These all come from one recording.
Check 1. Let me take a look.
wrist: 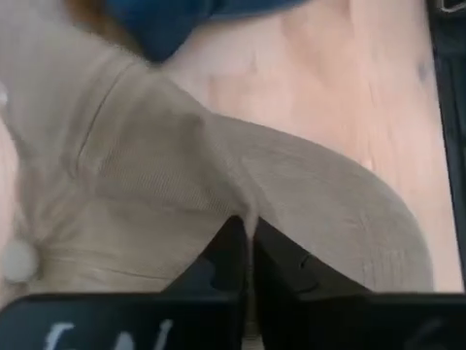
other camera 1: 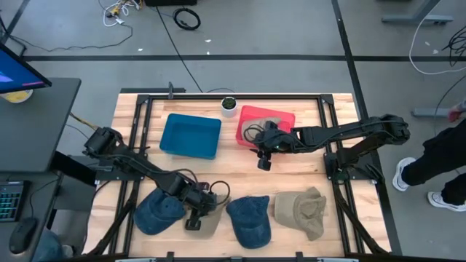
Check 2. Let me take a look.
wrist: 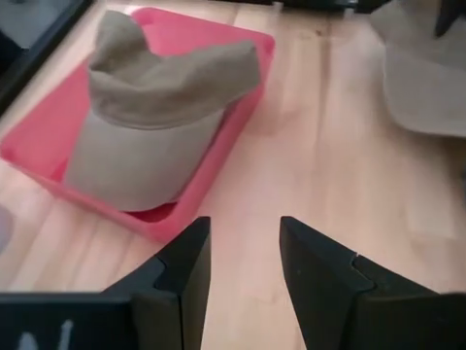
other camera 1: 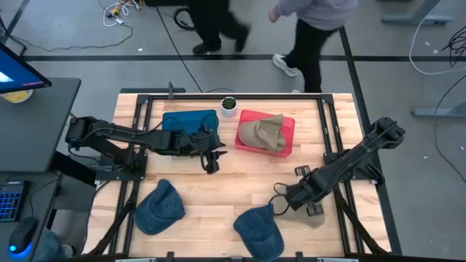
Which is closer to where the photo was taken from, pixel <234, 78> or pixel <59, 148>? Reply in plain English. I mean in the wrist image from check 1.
Between pixel <234, 78> and pixel <59, 148>, the one closer to the camera is pixel <59, 148>.
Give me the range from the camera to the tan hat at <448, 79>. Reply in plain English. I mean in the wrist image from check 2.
The picture puts the tan hat at <448, 79> at a depth of 13.9 inches.
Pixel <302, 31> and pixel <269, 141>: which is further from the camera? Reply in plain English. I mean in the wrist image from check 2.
Measured from the camera, the farther of pixel <302, 31> and pixel <269, 141> is pixel <302, 31>.
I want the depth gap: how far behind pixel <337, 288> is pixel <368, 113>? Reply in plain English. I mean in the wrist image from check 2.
Depth-wise, pixel <368, 113> exceeds pixel <337, 288> by 12.6 inches.
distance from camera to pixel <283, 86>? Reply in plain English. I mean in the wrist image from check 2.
The camera sees pixel <283, 86> at a depth of 16.3 inches.
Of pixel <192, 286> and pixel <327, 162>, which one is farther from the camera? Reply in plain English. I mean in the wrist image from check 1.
Given pixel <327, 162> and pixel <192, 286>, the farther one from the lens is pixel <327, 162>.
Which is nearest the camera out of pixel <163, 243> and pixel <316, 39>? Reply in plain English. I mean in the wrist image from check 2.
Looking at pixel <163, 243> and pixel <316, 39>, what sits nearer the lens is pixel <163, 243>.
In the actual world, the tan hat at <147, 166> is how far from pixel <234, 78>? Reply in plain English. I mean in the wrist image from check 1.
Pixel <234, 78> lies at a distance from the tan hat at <147, 166> of about 2.9 inches.
